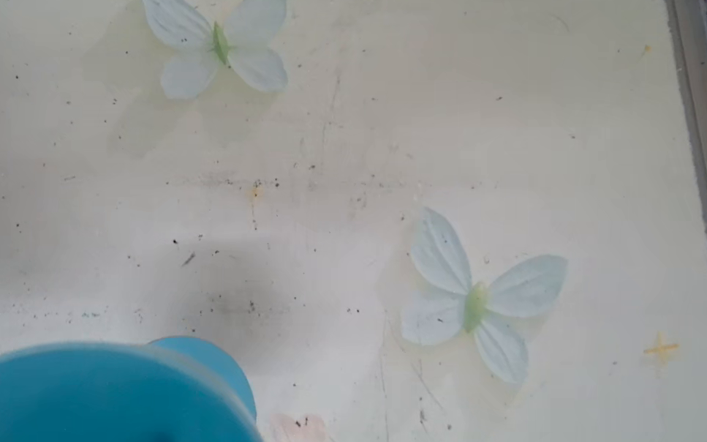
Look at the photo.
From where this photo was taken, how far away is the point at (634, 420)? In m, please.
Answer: 0.343
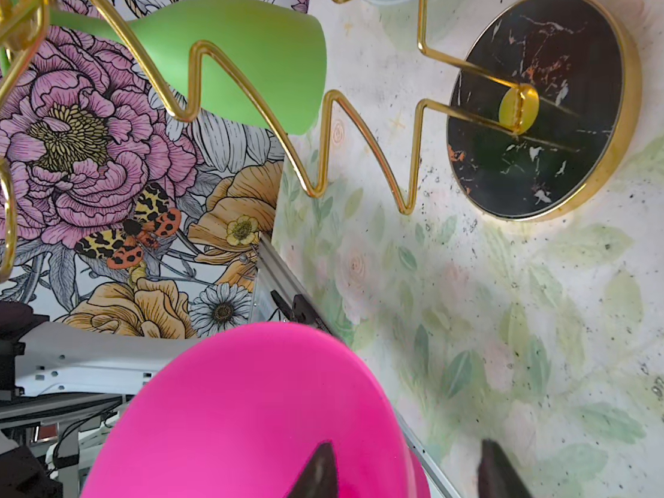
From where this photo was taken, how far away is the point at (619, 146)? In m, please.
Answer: 0.221
